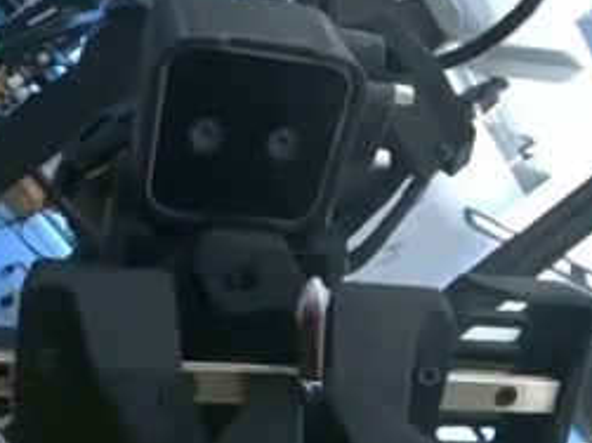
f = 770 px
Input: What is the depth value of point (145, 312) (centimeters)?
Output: ~15.0 centimeters
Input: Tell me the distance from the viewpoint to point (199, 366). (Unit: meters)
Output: ~0.170 meters
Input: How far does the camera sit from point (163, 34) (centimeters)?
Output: ~17.2 centimeters
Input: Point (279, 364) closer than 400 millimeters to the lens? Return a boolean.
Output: True
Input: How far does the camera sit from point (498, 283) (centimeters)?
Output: ~19.3 centimeters
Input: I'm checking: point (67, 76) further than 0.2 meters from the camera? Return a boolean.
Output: True
